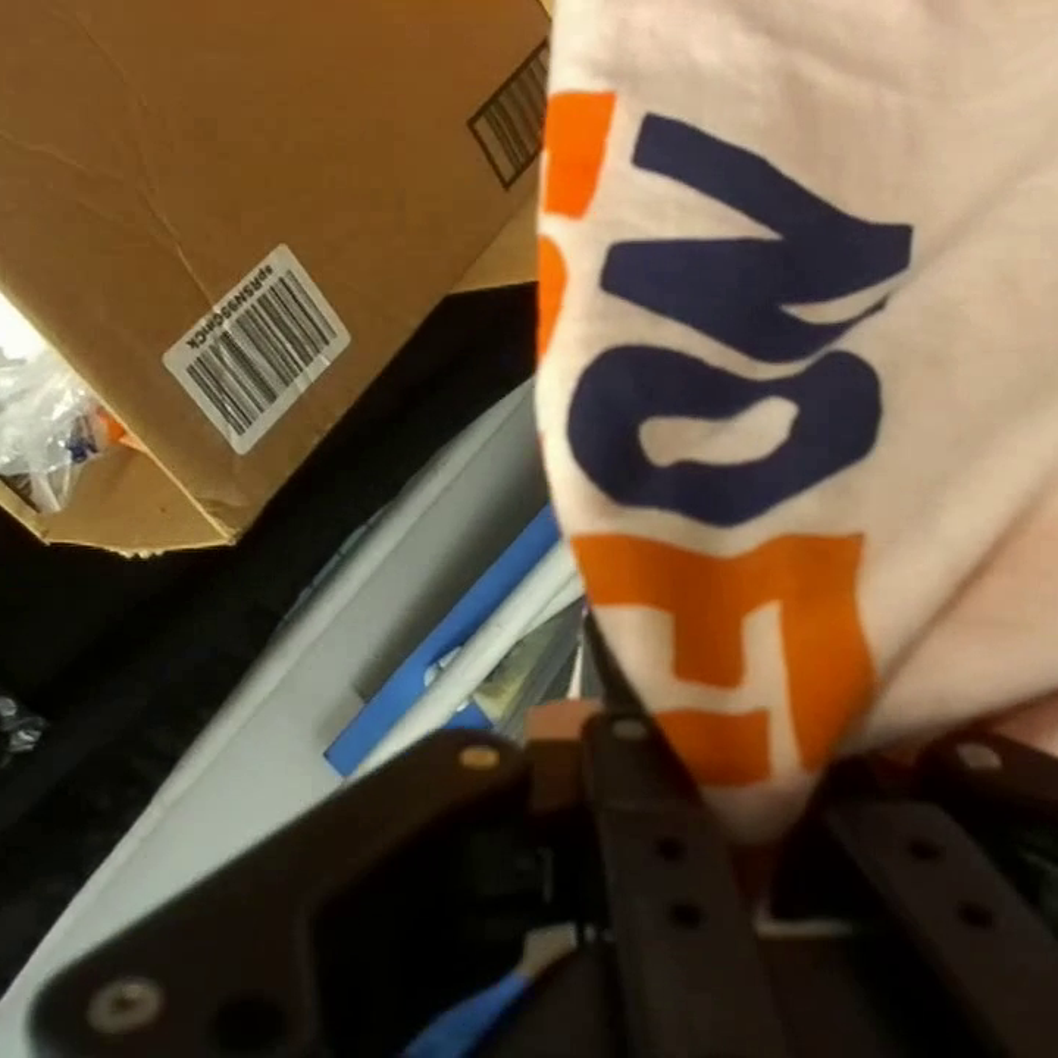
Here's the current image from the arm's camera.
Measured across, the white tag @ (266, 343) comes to 49 mm.
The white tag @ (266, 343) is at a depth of 448 mm.
